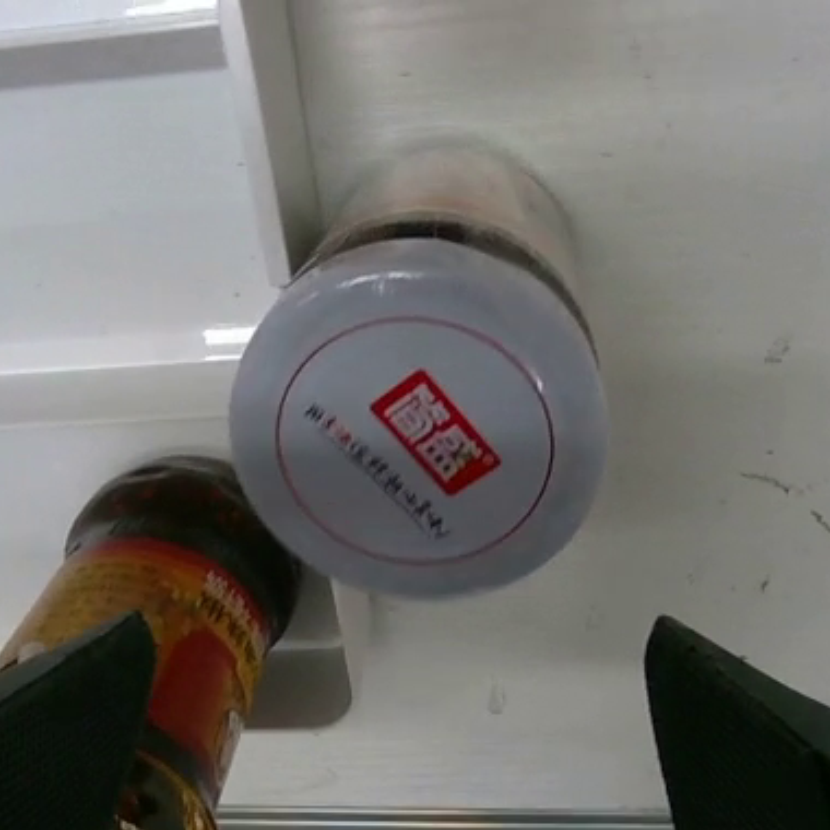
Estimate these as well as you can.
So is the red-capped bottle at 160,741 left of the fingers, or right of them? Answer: left
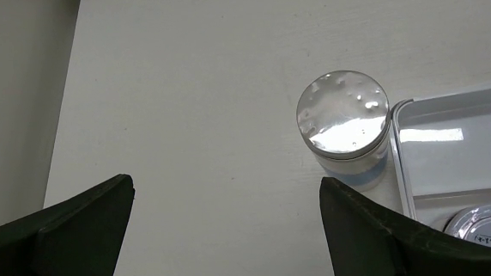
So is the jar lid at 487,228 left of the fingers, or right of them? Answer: right
